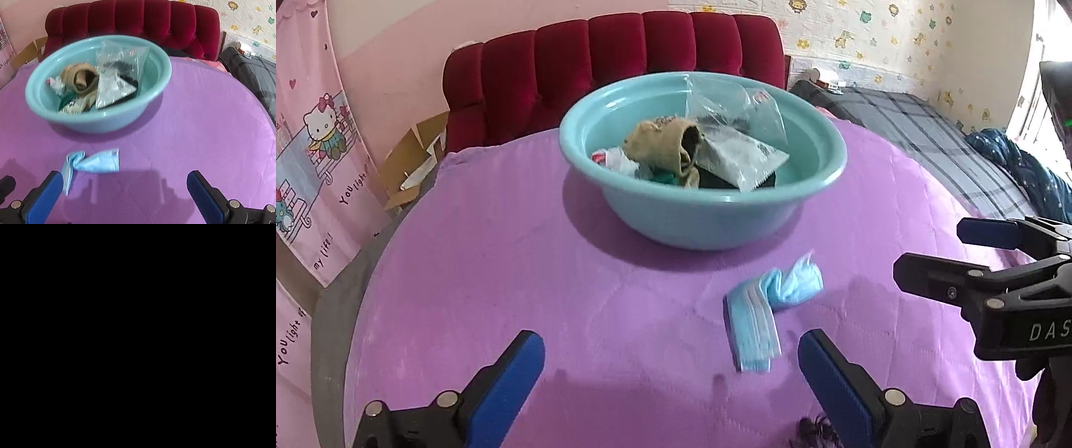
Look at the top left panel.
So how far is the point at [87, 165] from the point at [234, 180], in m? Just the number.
0.238
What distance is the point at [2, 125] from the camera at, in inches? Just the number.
10.5
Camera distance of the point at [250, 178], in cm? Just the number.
19.2
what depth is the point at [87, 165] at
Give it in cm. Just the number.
19.3
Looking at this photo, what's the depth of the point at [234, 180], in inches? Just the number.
7.7
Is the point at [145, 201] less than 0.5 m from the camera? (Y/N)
Y.
